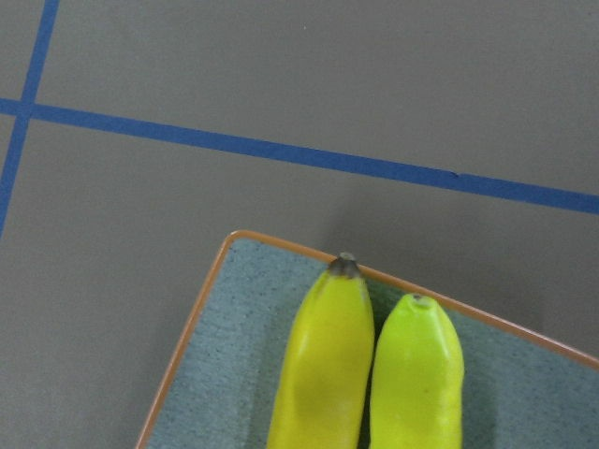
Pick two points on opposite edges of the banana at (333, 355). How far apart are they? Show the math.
Real size ≈ 3.5 cm
Endpoints: (286, 347), (371, 362)
Size in the image = √((371 − 286)² + (362 − 347)²) = 86 px
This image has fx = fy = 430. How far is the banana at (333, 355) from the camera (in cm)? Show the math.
Distance from the camera = focal length × real size / size in the image = 430 × 3.5 / 86 = 17.5 cm
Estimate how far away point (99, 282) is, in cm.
26.8
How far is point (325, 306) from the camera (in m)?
0.173
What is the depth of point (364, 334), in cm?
17.5
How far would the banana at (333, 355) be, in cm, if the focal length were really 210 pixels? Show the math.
Distance from the camera = focal length × real size / size in the image = 210 × 3.5 / 86 = 8.5 cm
